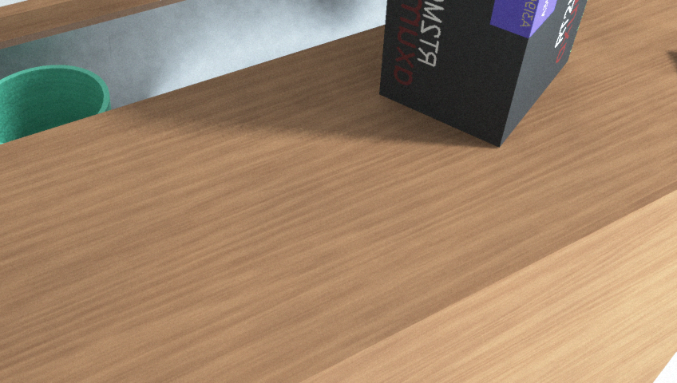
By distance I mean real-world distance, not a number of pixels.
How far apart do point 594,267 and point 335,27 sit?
0.304m

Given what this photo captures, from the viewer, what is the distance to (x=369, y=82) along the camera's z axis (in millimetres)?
357

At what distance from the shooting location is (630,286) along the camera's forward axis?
37.0 cm

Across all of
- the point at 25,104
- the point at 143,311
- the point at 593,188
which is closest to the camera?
the point at 143,311

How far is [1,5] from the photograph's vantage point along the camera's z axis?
1326 millimetres

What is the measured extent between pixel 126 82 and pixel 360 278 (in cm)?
28.2

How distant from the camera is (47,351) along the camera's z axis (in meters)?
0.244

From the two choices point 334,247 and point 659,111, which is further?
point 659,111

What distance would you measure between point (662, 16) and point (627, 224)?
173 millimetres

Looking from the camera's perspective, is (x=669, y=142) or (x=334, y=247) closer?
(x=334, y=247)

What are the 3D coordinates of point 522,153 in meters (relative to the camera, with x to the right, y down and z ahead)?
(0.088, -0.018, 0.322)

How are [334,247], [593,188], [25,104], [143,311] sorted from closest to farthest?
[143,311] → [334,247] → [593,188] → [25,104]

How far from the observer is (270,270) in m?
0.271

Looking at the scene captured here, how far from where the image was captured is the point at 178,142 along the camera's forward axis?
0.322 m

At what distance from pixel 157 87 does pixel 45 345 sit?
0.279m

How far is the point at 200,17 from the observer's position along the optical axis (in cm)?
47.1

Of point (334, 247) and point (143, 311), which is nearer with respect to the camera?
point (143, 311)

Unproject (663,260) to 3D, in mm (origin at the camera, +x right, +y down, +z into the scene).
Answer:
(178, 38, 370)

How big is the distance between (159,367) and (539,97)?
231mm

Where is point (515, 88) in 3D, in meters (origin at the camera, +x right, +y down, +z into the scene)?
(0.078, -0.045, 0.297)

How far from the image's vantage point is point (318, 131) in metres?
0.329

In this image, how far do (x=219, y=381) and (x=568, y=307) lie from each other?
188 mm

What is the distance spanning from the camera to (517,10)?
0.274m
